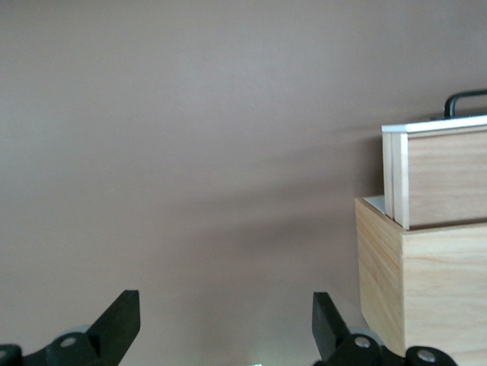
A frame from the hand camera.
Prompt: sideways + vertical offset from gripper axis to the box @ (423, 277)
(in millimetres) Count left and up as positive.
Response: -261, -88

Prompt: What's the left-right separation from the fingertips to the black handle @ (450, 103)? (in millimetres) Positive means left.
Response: -303

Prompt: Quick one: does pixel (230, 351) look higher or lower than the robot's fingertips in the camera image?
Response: lower

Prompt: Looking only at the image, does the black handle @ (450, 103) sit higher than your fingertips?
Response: yes

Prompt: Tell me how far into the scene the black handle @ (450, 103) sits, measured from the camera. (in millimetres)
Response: 418

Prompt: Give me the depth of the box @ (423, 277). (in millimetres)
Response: 413

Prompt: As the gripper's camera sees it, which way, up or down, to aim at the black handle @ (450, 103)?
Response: up

